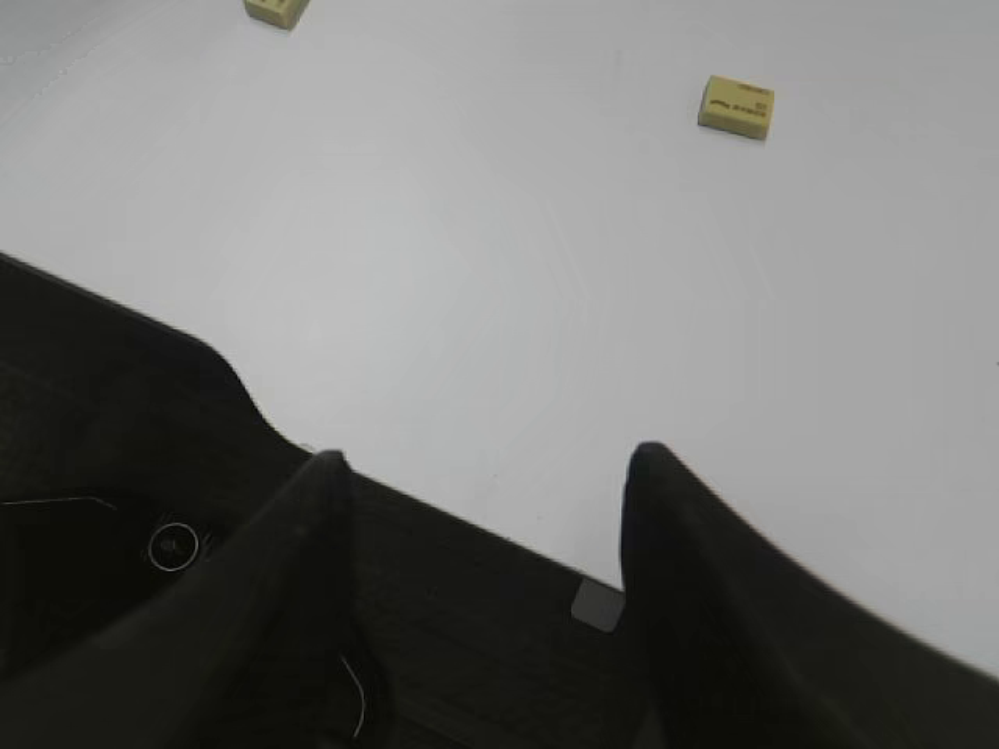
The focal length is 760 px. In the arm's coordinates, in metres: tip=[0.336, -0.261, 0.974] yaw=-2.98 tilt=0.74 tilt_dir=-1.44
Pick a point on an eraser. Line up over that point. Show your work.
Eraser: pixel (737, 108)
Going straight down, the gripper lands at: (464, 582)
Error right in the picture ≈ 0.122 m
Error up in the picture ≈ 0.202 m
Picture right, in the arm's axes = (cos(yaw), sin(yaw)) = (cos(-2.98), sin(-2.98)) = (-0.987, -0.161)
Picture up, in the arm's axes = (-sin(yaw), cos(yaw)) = (0.161, -0.987)
Move = error right × picture right + error up × picture up = 0.122 × (-0.987, -0.161) + 0.202 × (0.161, -0.987) = (-0.088, -0.219) m
New position = tip + move = (0.336, -0.261) + (-0.088, -0.219) = (0.248, -0.480) m
Distance to move = √((-0.088)² + (-0.219)²) = 0.236 m
Lined up before the move (within 0.02 m)? 0.236 ≥ 0.02, so no
